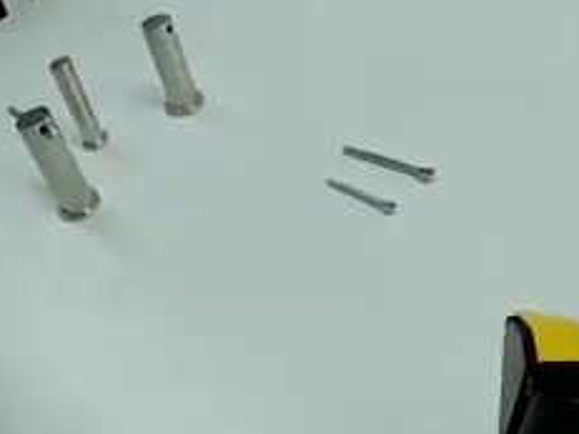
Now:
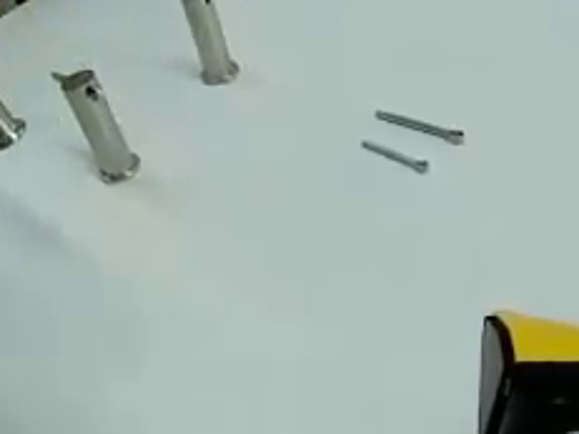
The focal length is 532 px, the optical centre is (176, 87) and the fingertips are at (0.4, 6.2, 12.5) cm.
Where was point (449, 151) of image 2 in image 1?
[419, 191]
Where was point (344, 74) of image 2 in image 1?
[312, 104]
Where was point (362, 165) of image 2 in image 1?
[328, 205]
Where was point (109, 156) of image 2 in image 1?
[67, 194]
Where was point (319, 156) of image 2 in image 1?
[285, 193]
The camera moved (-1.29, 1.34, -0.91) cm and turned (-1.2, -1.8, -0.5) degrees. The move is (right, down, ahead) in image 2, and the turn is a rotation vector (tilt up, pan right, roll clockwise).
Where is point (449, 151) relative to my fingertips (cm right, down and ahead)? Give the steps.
In image 1: (419, 191)
Lens distortion: too large to triangulate
Depth: about 23.8 cm
Right of the camera: about 13.5 cm
Down from the camera: about 3.2 cm
Offset = (right, down, depth) - fingertips = (13.5, 3.2, 23.8) - (0.4, 6.2, 12.5) = (13.1, -3.0, 11.3) cm
Between the fingers? no
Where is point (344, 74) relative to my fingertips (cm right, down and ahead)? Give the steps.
In image 1: (312, 104)
Lens distortion: too large to triangulate
Depth: about 32.4 cm
Right of the camera: about 10.6 cm
Down from the camera: about -0.8 cm
Offset = (right, down, depth) - fingertips = (10.6, -0.8, 32.4) - (0.4, 6.2, 12.5) = (10.2, -7.0, 19.9) cm
Between the fingers? no
